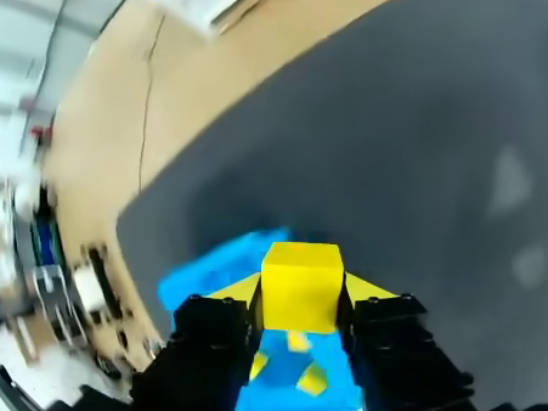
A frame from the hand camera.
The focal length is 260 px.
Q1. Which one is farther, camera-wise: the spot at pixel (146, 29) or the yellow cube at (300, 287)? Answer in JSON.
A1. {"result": "spot at pixel (146, 29)"}

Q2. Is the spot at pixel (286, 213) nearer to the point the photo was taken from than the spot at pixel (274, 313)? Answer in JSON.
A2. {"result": false}

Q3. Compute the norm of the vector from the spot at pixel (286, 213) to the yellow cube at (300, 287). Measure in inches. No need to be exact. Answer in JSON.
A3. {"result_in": 7}

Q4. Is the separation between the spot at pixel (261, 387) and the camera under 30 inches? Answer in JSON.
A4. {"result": true}

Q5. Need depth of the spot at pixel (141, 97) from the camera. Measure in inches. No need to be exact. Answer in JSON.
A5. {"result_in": 56}

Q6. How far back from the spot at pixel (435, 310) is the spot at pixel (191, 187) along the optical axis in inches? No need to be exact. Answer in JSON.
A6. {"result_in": 5}

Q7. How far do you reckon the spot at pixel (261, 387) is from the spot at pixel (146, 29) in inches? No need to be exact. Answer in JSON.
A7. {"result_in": 86}

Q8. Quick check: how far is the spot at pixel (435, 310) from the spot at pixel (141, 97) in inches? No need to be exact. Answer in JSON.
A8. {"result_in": 71}

